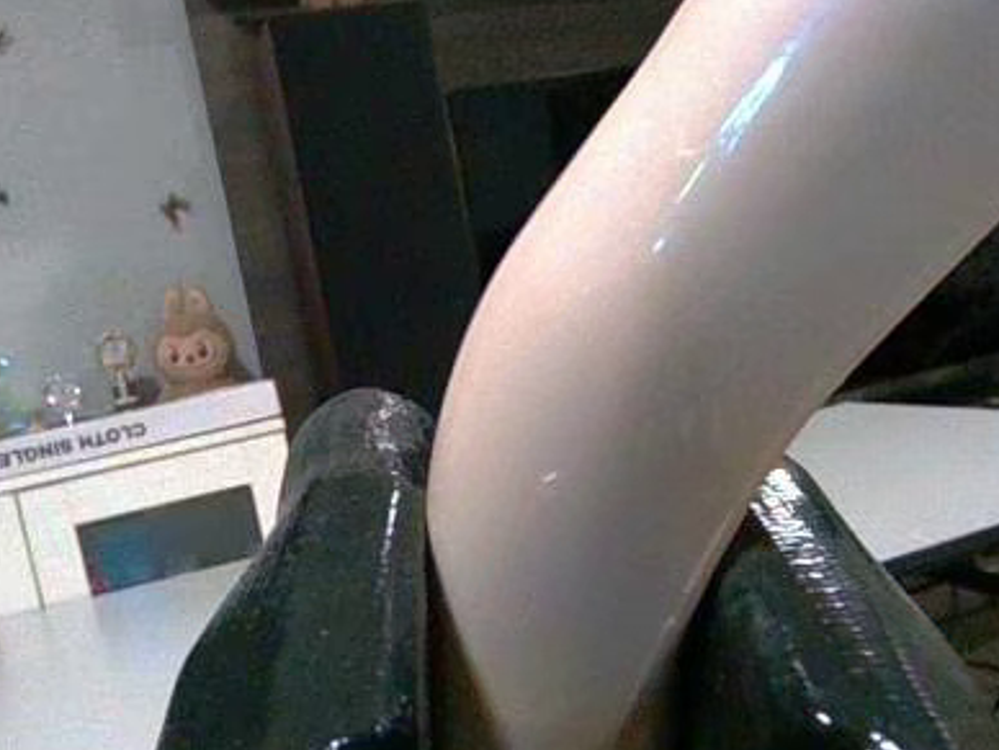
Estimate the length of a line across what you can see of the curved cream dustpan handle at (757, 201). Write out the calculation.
Physical size ≈ 2.2 cm
Edges: (625, 93), (898, 317)
Apparent size = √((898 − 625)² + (317 − 93)²) = 353 px
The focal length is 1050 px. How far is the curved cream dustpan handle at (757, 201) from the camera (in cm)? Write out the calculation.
Distance from the camera = focal length × physical size / apparent size = 1050 × 2.2 / 353 = 6.5 cm
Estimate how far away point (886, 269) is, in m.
0.061
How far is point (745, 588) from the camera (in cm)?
6.5
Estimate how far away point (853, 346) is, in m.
0.063
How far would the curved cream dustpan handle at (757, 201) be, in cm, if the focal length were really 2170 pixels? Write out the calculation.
Distance from the camera = focal length × physical size / apparent size = 2170 × 2.2 / 353 = 13.5 cm
